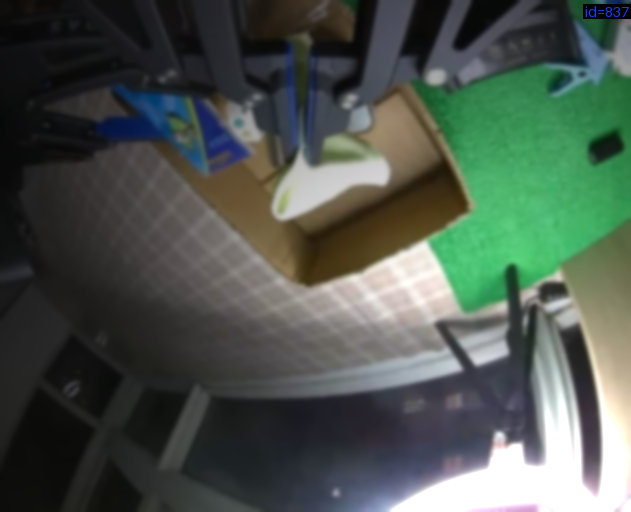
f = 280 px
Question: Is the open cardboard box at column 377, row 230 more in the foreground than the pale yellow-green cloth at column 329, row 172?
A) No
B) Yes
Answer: A) No

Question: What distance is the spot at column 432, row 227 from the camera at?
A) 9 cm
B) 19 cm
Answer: B) 19 cm

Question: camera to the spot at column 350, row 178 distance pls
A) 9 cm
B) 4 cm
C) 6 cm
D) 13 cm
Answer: D) 13 cm

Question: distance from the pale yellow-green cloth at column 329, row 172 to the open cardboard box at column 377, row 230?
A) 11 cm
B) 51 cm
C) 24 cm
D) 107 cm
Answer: A) 11 cm

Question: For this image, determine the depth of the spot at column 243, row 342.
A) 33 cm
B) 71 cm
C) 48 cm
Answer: C) 48 cm

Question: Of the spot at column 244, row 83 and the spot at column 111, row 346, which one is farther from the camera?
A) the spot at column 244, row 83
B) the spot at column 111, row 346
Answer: B) the spot at column 111, row 346

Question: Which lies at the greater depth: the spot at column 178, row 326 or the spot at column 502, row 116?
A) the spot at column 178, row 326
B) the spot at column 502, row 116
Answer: A) the spot at column 178, row 326

